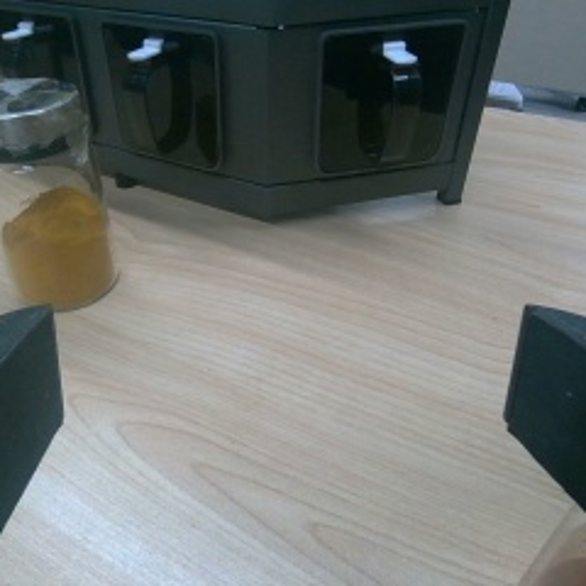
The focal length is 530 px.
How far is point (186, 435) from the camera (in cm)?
22.3
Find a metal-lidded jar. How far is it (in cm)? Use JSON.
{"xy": [23, 120], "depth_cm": 22.6}
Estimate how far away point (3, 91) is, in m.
0.246
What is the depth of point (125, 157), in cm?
37.6
